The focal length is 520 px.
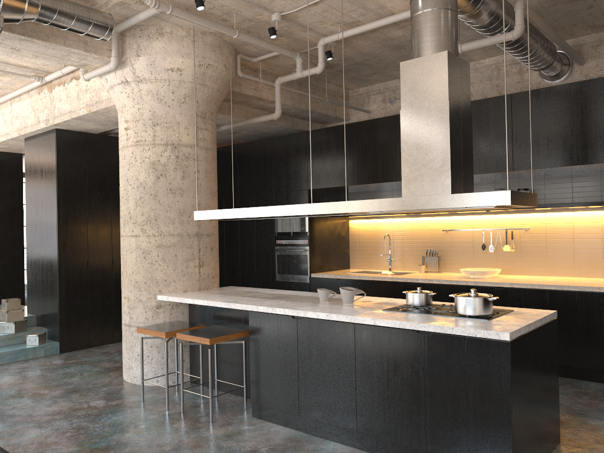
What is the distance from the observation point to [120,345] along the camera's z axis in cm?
740

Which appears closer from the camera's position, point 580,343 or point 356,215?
point 580,343

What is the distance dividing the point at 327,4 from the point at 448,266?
3.90 metres

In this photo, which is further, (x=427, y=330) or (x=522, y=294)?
(x=522, y=294)

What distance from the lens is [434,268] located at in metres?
7.26

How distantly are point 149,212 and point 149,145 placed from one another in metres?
0.69

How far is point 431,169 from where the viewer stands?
365 cm

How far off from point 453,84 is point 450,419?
7.32ft

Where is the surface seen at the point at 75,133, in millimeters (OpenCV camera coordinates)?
(-3128, -1290, 7215)

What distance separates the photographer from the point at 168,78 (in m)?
5.35

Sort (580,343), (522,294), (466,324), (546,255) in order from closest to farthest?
1. (466,324)
2. (580,343)
3. (522,294)
4. (546,255)

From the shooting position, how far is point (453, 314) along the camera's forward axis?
370 centimetres

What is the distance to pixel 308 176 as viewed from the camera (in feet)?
24.8

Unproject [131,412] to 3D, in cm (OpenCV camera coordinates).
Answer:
(-150, 164, 463)

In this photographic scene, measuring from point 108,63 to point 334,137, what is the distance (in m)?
3.18

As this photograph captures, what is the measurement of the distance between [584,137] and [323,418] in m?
3.78

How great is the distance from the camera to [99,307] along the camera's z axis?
7.43 meters

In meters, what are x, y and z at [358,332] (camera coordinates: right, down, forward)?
(0.40, 0.76, 3.71)

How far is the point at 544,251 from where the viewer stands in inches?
254

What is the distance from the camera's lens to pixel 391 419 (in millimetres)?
3542

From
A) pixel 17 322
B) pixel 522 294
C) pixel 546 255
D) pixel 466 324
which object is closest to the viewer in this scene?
pixel 466 324

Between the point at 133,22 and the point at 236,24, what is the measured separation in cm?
114

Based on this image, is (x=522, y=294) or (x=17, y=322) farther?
(x=17, y=322)
